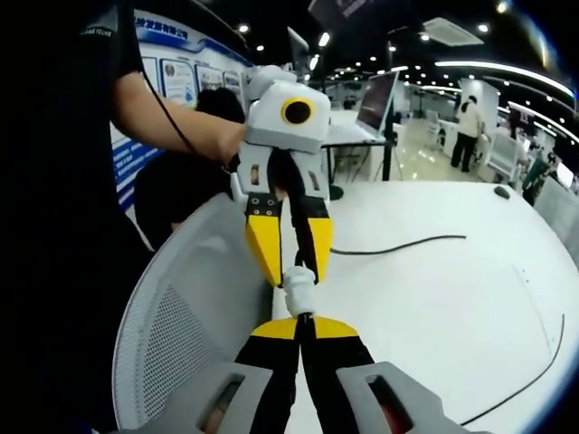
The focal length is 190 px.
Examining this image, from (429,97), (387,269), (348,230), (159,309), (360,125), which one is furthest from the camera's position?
(429,97)

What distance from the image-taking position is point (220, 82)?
2.04m

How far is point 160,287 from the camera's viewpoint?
0.18 meters

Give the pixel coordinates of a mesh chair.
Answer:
[189,334]

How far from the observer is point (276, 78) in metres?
0.14

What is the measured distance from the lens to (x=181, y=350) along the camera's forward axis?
16.1cm

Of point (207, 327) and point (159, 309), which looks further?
point (207, 327)

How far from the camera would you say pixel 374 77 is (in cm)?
54.7

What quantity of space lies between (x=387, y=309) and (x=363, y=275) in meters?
0.08

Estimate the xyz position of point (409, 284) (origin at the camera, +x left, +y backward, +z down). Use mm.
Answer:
(-197, -287, 106)

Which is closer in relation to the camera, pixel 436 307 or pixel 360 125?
pixel 436 307

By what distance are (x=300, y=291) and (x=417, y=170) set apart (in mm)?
3260

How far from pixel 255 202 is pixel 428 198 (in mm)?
570

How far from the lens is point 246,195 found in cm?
14.0

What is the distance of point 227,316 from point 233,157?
8.57 inches

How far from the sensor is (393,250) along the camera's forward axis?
0.36 m

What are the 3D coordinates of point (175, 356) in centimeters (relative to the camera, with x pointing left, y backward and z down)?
(14.3, -14.9, 15.4)

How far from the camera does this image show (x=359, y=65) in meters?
3.88
